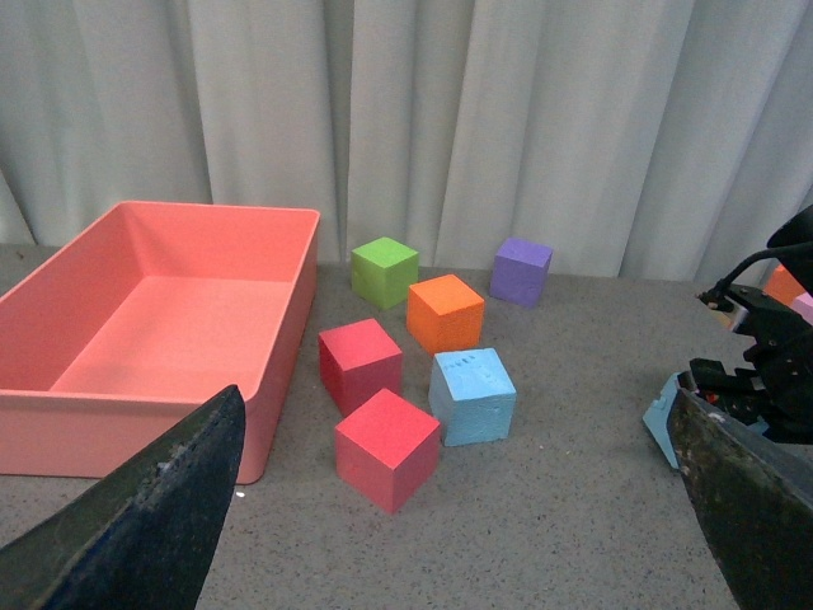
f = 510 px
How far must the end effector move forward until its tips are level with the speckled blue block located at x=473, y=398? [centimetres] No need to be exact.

Looks like 25 cm.

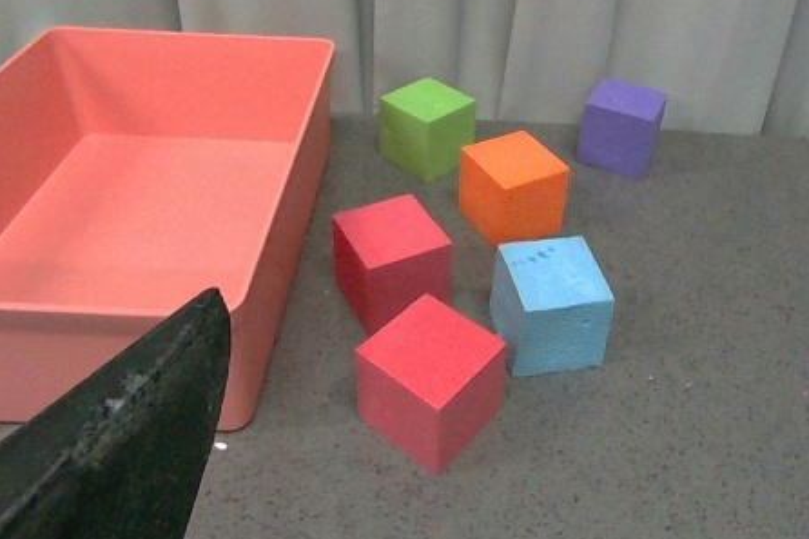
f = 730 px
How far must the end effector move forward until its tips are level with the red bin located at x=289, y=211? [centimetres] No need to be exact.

Looks like 31 cm.

